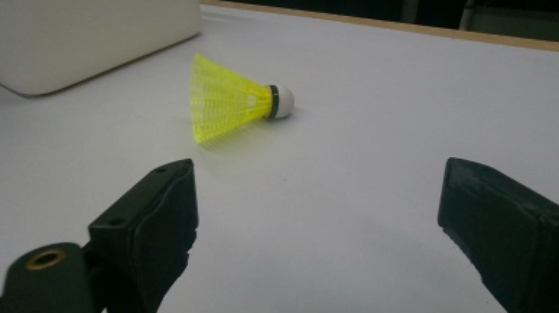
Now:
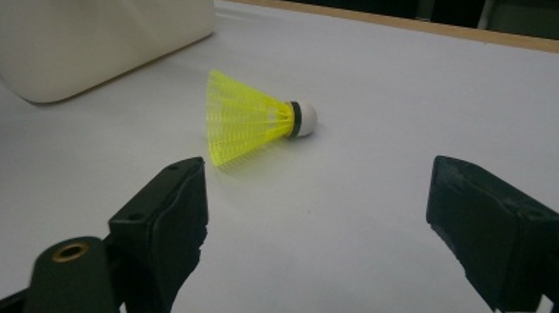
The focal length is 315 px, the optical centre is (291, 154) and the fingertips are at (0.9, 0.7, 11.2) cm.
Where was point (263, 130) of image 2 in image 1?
[243, 109]
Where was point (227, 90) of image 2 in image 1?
[209, 71]
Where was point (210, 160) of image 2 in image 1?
[193, 140]
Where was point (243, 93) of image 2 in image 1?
[224, 75]
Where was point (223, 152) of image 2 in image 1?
[205, 128]
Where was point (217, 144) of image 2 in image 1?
[200, 123]
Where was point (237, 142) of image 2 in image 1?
[218, 119]
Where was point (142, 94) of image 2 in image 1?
[130, 87]
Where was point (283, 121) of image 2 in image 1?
[262, 102]
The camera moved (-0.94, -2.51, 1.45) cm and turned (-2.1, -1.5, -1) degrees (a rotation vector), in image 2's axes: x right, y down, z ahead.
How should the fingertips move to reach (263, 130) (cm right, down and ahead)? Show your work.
Match in image 1: (243, 109)
Lens distortion: small
Without the rotation = (243, 109) rotated by (2.1, 1.5, 1) degrees = (252, 97)
Disparity in y = 97 - 130 = -33 px
Pixels from centre = 97 - 154 = -57 px
Depth = (focal length × move down - pixels from centre × move ahead) / disparity = (315 × (-2.51) - (-57) × 1.45) / (-33) = (-790.65 - (-82.65)) / (-33) = -708 / (-33) = 21.5 cm
Right of the camera = (x - centre x) × depth / focal length = (263 - 291) × 21.5 / 315 = -1.9 cm
Down from the camera = (y - centre y) × depth / focal length = (130 - 154) × 21.5 / 315 = -1.6 cm
From the fingertips = (right, down, depth) - fingertips = (-1.9, -1.6, 21.5) - (0.9, 0.7, 11.2) = (-2.8, -2.3, 10.3) cm
Would the fingertips close on that exact spot? no
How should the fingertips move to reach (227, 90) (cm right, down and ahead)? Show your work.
Match in image 1: (209, 71)
Lens distortion: small
Without the rotation = (209, 71) rotated by (2.1, 1.5, 1) degrees = (219, 58)
Disparity in y = 58 - 90 = -32 px
Pixels from centre = 58 - 154 = -96 px
Depth = (focal length × move down - pixels from centre × move ahead) / disparity = (315 × (-2.51) - (-96) × 1.45) / (-32) = (-790.65 - (-139.2)) / (-32) = -651.45 / (-32) = 20.4 cm
Right of the camera = (x - centre x) × depth / focal length = (227 - 291) × 20.4 / 315 = -4.1 cm
Down from the camera = (y - centre y) × depth / focal length = (90 - 154) × 20.4 / 315 = -4.1 cm
From the fingertips = (right, down, depth) - fingertips = (-4.1, -4.1, 20.4) - (0.9, 0.7, 11.2) = (-5.0, -4.8, 9.2) cm
Would the fingertips close on that exact spot? no
